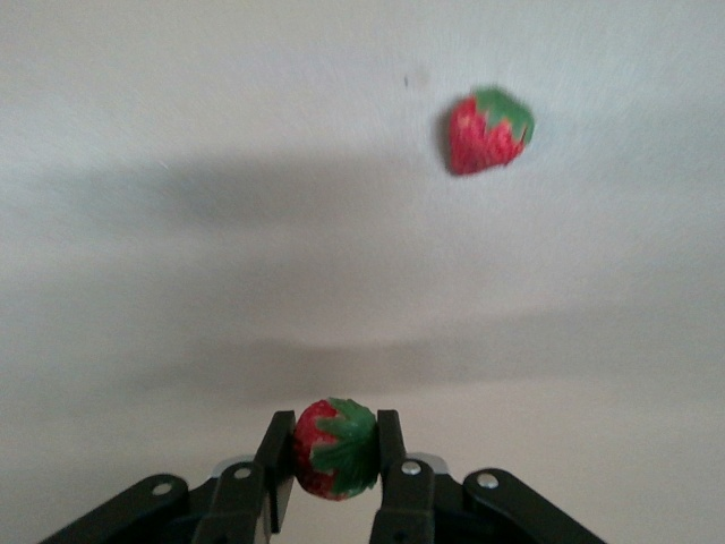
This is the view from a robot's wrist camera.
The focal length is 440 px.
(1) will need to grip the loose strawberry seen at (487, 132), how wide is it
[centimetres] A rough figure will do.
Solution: approximately 3 centimetres
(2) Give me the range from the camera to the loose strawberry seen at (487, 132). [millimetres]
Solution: approximately 165 millimetres
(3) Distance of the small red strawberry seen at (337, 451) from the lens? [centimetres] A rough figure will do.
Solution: approximately 14 centimetres
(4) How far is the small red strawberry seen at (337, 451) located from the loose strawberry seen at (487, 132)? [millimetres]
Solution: approximately 126 millimetres
